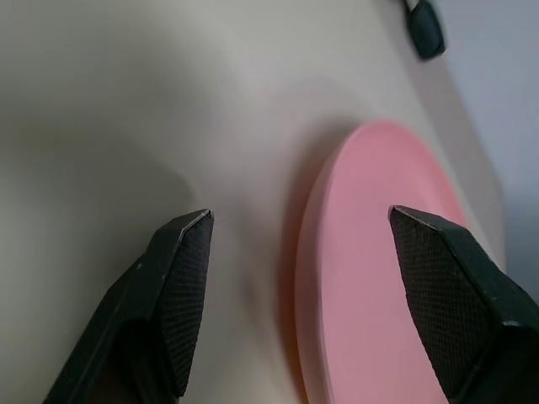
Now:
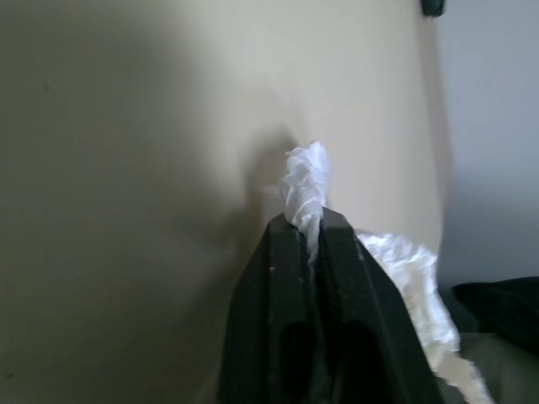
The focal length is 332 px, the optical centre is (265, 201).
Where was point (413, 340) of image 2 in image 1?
on the gripper
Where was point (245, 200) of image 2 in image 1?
moved
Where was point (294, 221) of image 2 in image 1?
moved
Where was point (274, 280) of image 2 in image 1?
moved
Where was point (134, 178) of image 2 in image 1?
out of view
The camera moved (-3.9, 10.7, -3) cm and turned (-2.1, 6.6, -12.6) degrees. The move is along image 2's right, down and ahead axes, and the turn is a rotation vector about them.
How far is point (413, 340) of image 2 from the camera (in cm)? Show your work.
Same point in image 1: it moves with the camera, so can't triangulate
Depth ≈ 5.8 cm
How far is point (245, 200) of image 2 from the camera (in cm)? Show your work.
Same point in image 1: it moved, so can't triangulate
Depth ≈ 9.9 cm
